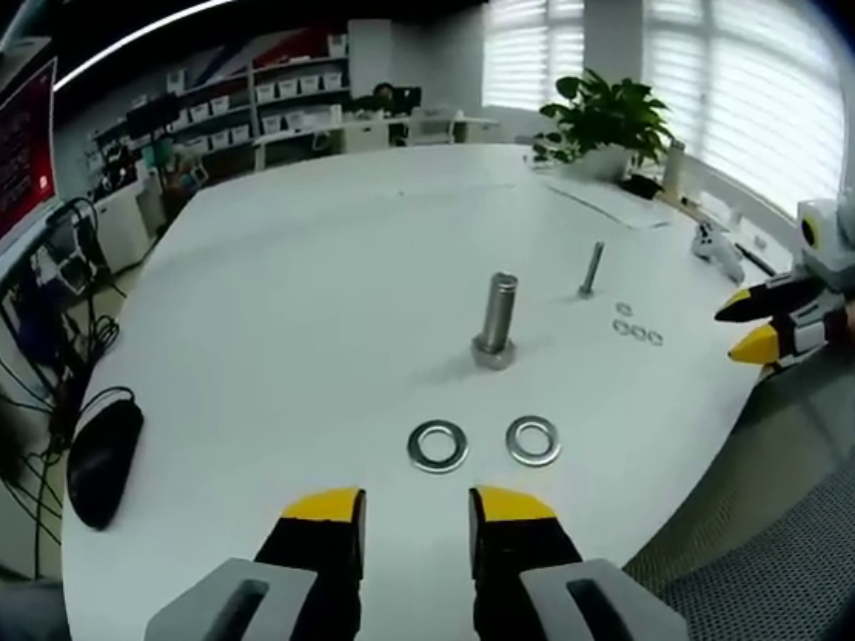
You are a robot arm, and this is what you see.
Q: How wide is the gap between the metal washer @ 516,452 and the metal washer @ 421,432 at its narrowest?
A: around 0.9 inches
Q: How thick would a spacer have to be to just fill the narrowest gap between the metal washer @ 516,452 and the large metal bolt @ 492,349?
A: around 1.6 inches
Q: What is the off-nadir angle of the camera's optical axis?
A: around 51°
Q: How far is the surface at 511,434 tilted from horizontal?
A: around 0°
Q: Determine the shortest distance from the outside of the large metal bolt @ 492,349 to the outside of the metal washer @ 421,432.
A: around 2.1 inches
